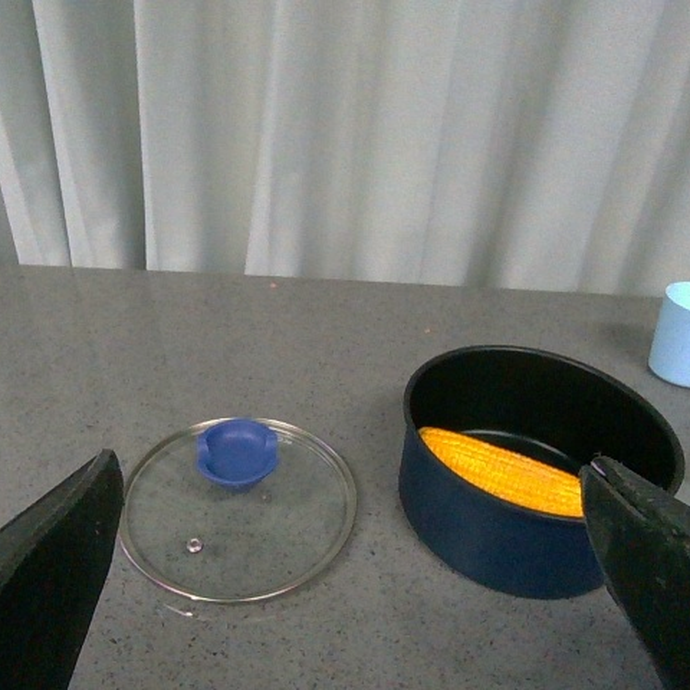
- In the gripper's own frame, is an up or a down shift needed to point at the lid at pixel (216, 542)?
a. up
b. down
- b
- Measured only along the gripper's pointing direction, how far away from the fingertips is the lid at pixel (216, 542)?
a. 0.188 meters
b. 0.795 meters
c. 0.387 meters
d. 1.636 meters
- a
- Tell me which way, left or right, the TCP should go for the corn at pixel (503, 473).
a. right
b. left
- a
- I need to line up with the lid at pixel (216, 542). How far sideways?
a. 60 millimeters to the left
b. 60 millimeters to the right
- a
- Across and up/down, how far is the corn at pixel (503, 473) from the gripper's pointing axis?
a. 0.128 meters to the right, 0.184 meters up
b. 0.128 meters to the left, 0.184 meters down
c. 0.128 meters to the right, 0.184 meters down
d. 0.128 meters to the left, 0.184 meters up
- c
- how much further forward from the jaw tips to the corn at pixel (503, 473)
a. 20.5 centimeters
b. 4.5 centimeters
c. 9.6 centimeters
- a
